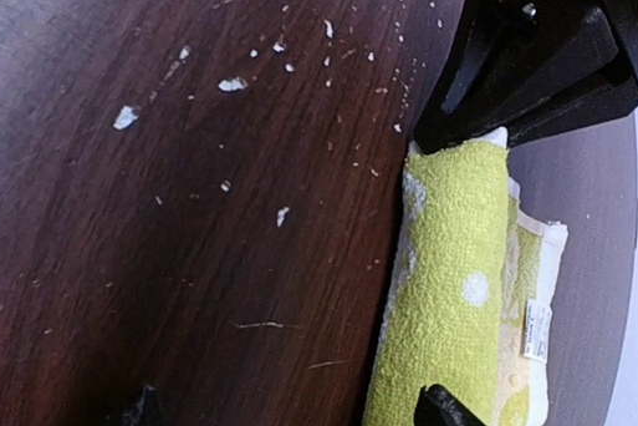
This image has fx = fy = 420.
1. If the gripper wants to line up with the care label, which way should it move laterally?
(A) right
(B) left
(A)
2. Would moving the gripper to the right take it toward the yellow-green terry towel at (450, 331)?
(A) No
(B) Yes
(B)
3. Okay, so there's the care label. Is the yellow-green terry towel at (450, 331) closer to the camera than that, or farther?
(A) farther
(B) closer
(B)
